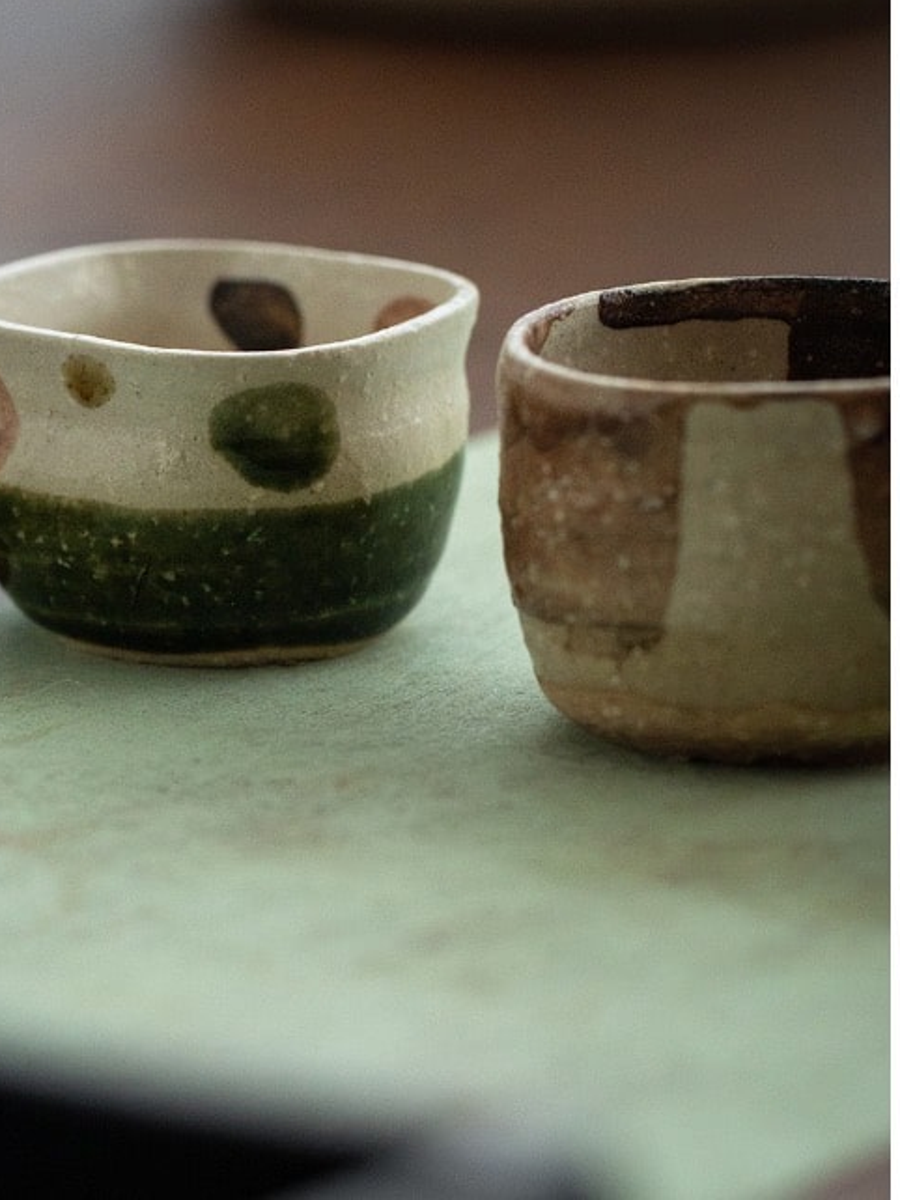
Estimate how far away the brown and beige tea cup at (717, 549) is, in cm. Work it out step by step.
Edge pixels: (699, 278), (699, 757)
Actual size ≈ 5.6 cm
Size in pixels = 757 - 278 = 479 px
Focal length ≈ 6110 px
Depth = focal length * actual size / size in pixels = 6110 * 5.6 / 479 = 71.4 cm
